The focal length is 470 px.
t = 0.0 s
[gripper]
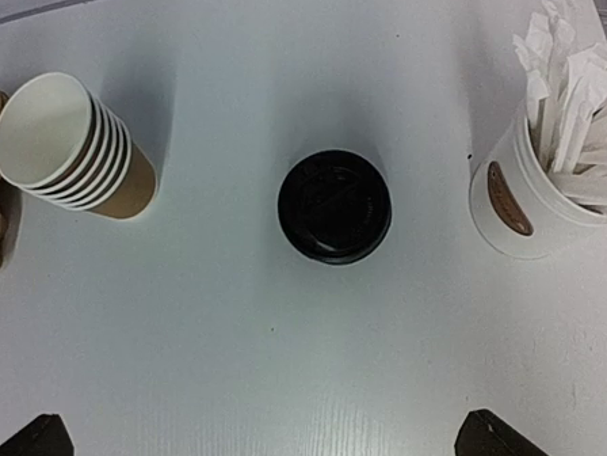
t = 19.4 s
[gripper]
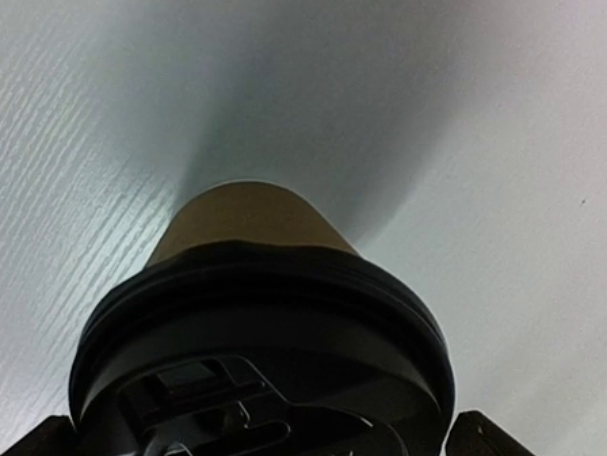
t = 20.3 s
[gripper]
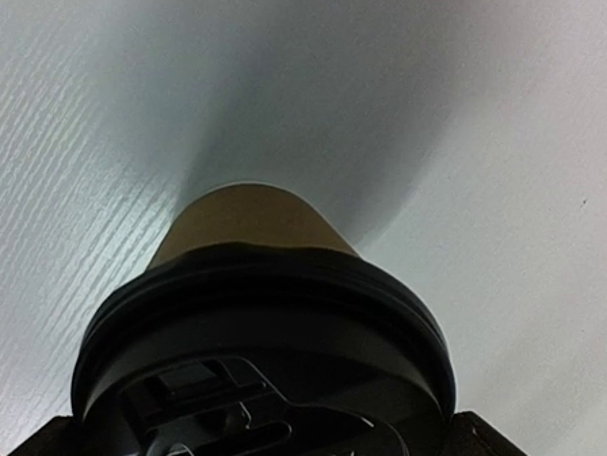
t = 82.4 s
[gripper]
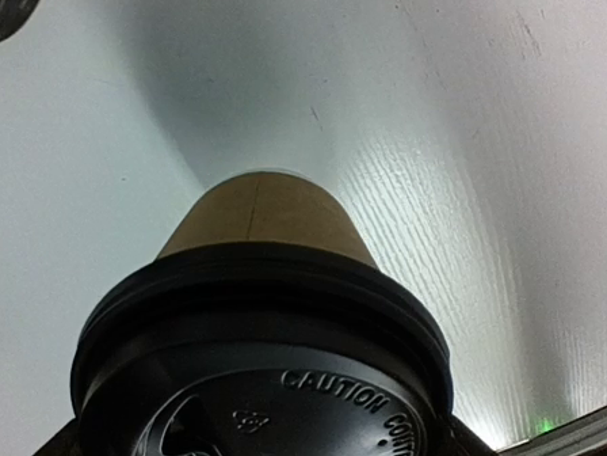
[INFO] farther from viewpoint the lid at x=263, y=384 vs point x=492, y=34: Point x=492, y=34.
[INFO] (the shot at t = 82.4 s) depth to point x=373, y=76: 0.187 metres.
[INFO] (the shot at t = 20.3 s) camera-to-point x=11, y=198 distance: 0.158 metres.
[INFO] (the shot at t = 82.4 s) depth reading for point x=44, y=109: 0.200 metres.
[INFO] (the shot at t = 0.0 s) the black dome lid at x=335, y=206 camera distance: 0.363 metres.
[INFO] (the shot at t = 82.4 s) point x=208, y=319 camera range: 0.077 metres.
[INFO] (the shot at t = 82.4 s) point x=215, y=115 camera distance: 0.198 metres.
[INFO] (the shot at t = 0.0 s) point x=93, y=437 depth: 0.386 metres.
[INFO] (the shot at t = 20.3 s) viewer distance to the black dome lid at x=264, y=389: 0.076 metres.
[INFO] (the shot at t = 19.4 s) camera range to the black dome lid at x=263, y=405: 0.076 metres.
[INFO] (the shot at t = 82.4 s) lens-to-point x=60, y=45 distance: 0.187 metres.
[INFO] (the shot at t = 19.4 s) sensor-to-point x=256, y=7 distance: 0.148 metres.
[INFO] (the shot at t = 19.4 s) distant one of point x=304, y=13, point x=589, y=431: Point x=589, y=431.
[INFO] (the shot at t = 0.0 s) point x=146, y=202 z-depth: 0.419 metres.
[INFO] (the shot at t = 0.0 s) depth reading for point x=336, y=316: 0.389 metres.
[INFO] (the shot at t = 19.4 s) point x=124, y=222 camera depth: 0.170 metres.
